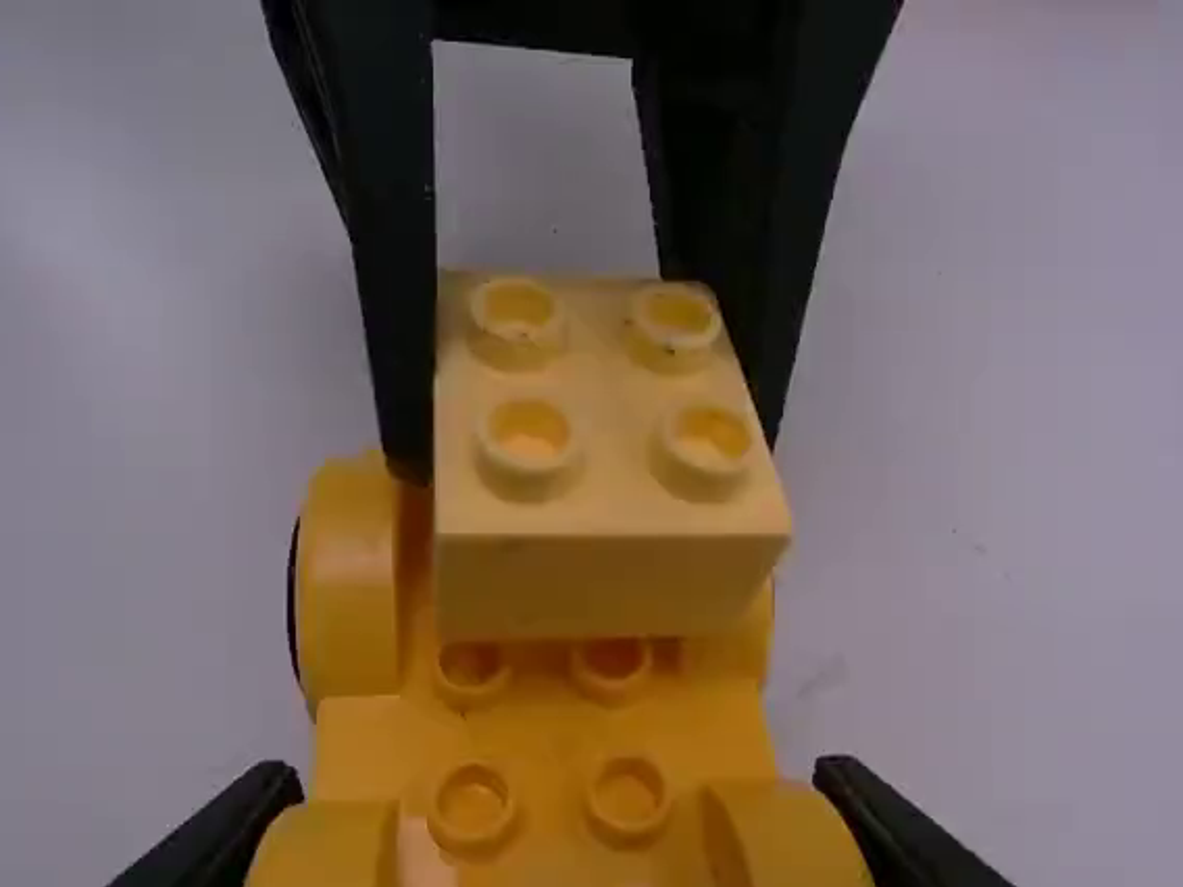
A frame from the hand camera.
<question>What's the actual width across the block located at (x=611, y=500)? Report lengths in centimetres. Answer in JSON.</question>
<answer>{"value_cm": 3.2}</answer>
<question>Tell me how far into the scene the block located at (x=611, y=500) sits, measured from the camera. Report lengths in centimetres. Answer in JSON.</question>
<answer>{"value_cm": 7.4}</answer>
